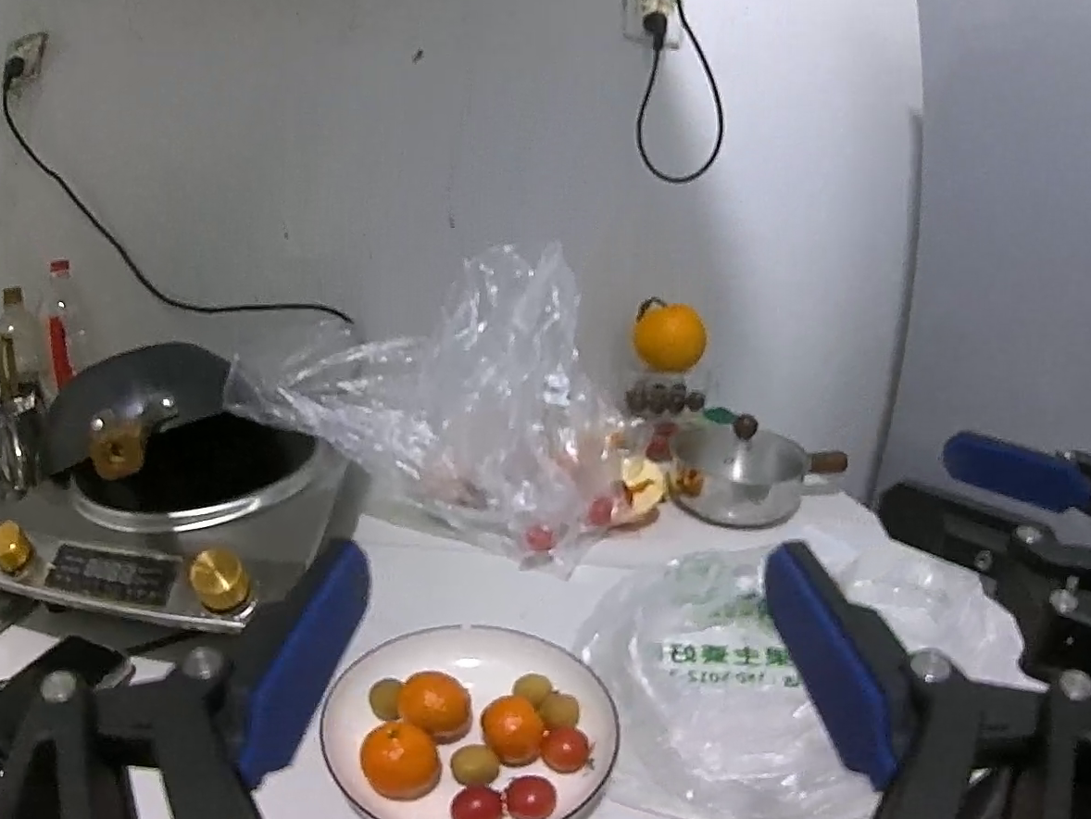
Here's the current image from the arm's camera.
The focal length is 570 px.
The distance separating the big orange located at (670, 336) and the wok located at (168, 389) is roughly 0.58 meters.
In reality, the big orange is 0.10 meters wide.
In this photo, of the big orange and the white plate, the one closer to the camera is the white plate.
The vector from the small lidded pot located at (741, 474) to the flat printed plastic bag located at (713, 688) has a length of 0.29 meters.
